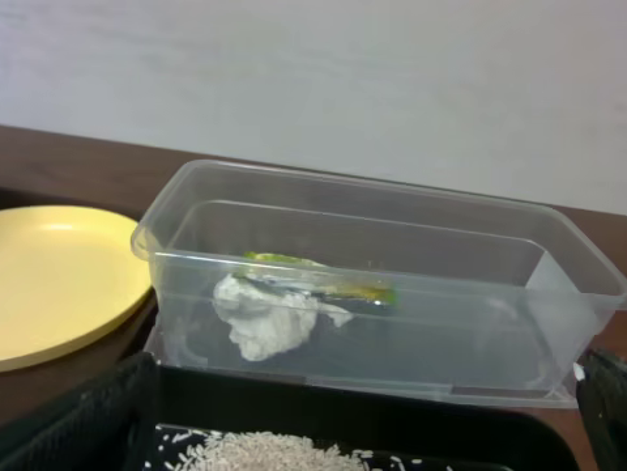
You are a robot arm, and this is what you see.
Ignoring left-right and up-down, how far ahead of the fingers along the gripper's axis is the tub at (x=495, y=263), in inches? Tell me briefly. Roughly 11.0 in ahead of the tips.
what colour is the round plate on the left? pale yellow
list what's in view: A clear plastic bin with a crumpled white item and a shiny green and yellow wrapper in it, a round plate, a black tray of white grains, and a dark brown table against a wall.
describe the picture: A wrist-level view of a clear plastic bin holding some crumpled trash-like items, with a plate to its left and a black tray of rice-like grains in front, all on a table by a plain wall.
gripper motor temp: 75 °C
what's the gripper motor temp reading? The gripper motor temp is 75 °C.
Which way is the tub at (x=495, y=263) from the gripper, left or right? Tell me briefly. It's right for the tub at (x=495, y=263).
